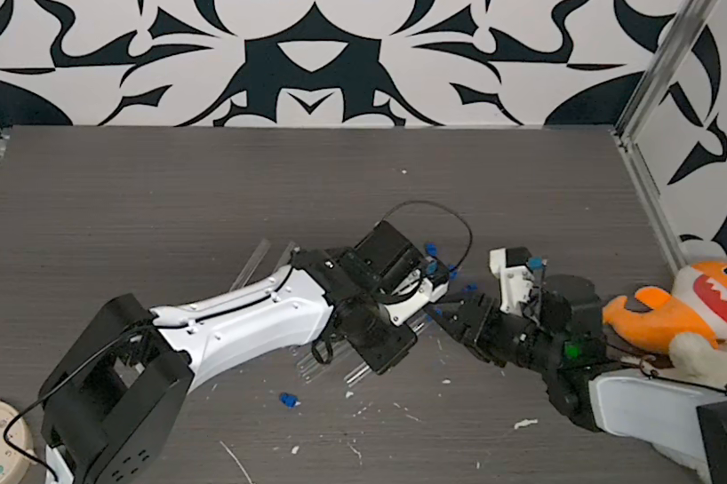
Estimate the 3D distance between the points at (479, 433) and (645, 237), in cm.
49.7
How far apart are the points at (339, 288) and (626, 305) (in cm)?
56.4
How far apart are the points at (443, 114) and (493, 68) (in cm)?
12.7
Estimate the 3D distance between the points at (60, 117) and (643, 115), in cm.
108.1
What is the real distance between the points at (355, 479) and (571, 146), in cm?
74.9
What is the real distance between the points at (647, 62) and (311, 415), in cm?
84.6
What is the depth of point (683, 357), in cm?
82.8
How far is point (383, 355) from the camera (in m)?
0.788
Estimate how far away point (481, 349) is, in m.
0.813
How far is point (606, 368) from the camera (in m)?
0.699
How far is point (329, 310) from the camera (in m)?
0.625
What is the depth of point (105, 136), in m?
1.264
